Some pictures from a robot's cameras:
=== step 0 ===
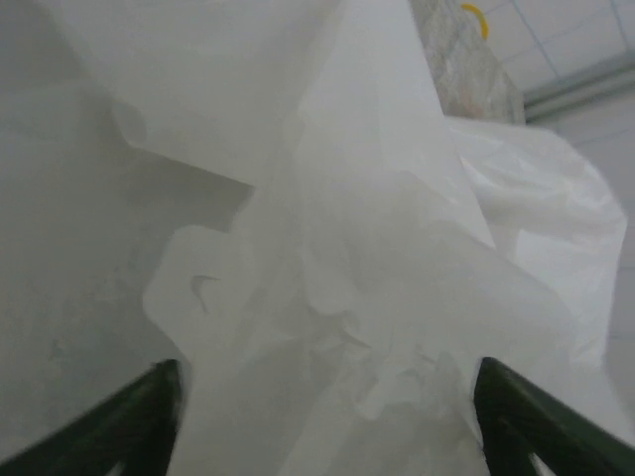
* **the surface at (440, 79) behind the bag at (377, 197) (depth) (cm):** 9
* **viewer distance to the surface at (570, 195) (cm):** 28
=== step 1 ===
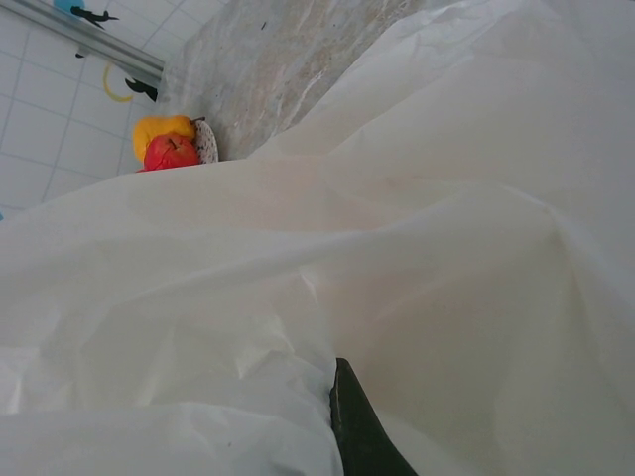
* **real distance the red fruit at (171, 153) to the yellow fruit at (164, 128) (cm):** 5
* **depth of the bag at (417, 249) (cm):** 19
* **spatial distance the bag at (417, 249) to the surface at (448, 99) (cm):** 9
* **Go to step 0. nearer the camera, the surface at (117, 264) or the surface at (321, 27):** surface at (117, 264)
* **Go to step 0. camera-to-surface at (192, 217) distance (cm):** 14
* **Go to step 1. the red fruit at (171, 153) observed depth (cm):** 45
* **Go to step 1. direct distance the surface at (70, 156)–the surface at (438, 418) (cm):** 74
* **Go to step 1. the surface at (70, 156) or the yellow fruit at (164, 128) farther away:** surface at (70, 156)
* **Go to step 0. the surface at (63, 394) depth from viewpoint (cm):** 10
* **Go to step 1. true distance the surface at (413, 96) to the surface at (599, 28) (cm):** 9
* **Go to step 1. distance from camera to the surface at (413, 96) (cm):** 23
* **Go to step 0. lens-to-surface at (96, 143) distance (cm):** 12
